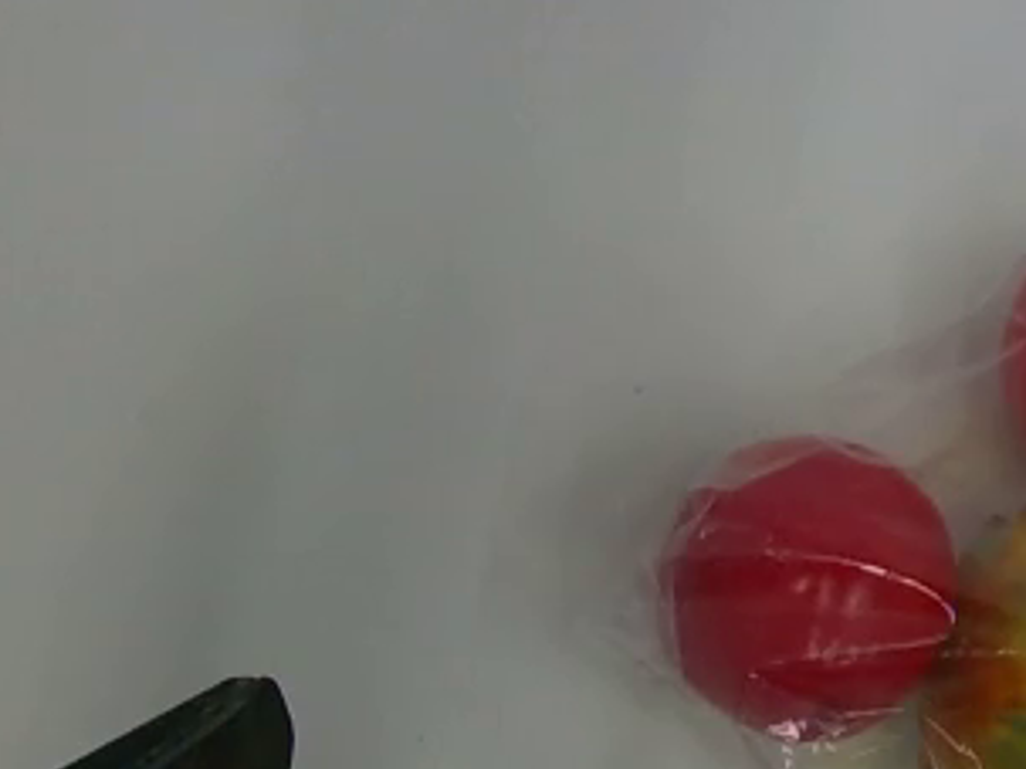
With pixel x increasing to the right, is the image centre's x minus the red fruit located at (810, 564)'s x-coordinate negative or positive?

Negative.

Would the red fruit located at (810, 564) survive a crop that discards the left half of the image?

Yes.

